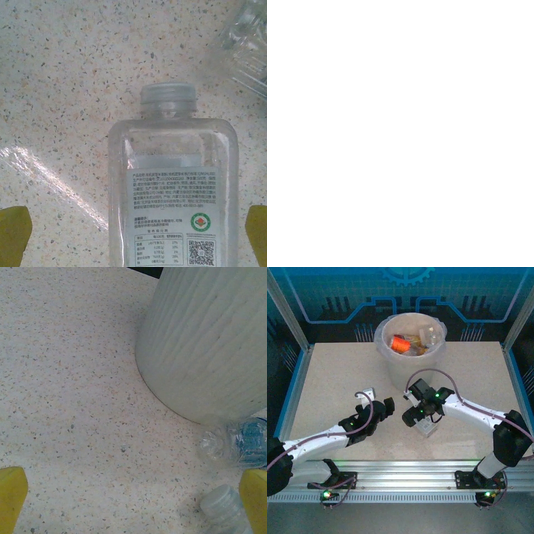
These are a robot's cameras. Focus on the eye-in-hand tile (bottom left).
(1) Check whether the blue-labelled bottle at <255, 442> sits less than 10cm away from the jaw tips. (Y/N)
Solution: N.
